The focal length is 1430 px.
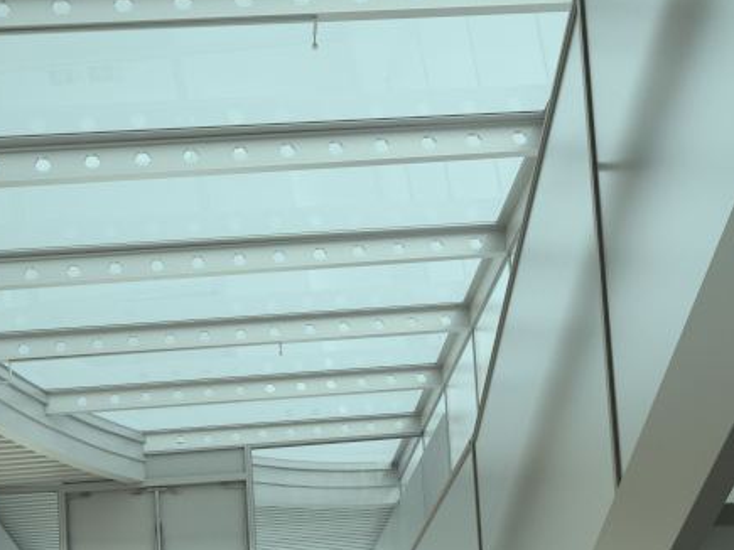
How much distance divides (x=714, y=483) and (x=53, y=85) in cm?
734

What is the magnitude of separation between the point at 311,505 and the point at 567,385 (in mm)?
13053

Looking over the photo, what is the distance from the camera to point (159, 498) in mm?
15725

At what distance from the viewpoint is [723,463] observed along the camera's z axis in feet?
6.65

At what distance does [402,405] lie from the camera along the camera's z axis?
1595cm

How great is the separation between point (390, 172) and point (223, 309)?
269cm

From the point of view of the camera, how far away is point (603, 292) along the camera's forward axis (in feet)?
8.90

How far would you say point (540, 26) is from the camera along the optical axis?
8920 mm

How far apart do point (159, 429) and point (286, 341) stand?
353 cm

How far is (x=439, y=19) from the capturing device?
8.73m

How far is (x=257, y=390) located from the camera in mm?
14456

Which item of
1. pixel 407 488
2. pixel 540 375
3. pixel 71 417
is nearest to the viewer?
pixel 540 375

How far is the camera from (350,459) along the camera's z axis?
16.0m

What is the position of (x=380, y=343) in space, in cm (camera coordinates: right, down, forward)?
(12, 63, 1389)

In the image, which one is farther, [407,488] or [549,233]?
[407,488]

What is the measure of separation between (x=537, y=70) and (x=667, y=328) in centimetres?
719

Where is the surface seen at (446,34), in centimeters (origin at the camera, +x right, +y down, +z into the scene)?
(46, -129, 889)

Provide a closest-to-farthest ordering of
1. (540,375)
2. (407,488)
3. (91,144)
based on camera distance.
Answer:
1. (540,375)
2. (91,144)
3. (407,488)

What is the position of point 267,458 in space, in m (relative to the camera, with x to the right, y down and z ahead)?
(-1.11, 1.95, 15.97)

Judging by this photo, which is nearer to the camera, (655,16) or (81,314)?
(655,16)

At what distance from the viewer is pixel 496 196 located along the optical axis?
11.1m

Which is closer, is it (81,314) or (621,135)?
(621,135)

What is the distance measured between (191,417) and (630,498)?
43.9 ft
